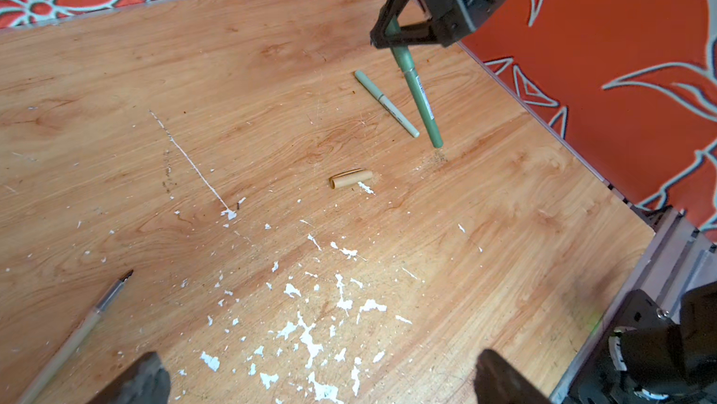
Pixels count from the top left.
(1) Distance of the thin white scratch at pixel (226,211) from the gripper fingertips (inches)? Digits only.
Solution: 11.4
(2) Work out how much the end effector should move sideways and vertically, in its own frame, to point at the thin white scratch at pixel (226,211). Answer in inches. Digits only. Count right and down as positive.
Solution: [-4.0, 3.9]
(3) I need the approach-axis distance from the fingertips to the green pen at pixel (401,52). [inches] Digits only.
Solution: 10.0
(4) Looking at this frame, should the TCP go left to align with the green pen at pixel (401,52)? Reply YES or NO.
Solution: NO
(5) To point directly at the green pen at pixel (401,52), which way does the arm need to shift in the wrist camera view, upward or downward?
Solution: up
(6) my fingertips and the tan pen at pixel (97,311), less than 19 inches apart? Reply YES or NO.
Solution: YES
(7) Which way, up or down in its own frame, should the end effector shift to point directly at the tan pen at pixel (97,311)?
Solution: down
